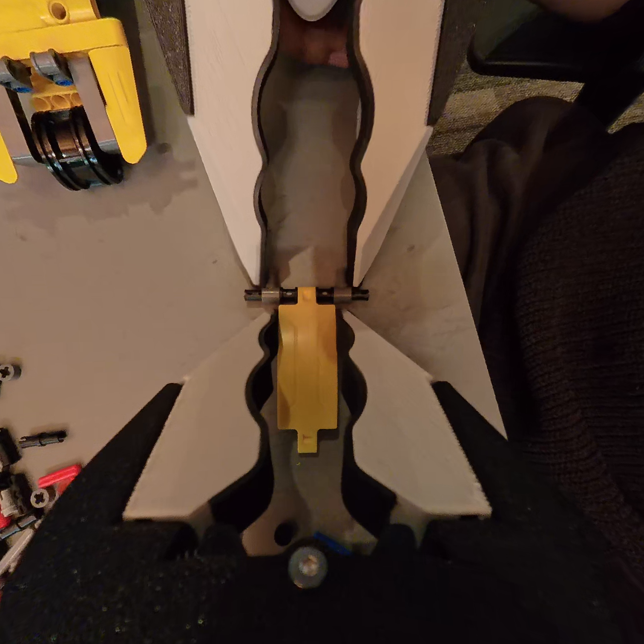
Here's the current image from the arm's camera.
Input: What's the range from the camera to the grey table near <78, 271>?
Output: About 157 millimeters.
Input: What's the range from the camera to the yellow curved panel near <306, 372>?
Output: About 137 millimeters.
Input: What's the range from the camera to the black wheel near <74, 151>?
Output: About 142 millimeters.
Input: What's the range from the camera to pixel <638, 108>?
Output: About 1017 millimeters.
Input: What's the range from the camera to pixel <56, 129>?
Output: About 141 millimeters.
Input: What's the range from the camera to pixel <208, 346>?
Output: About 152 millimeters.
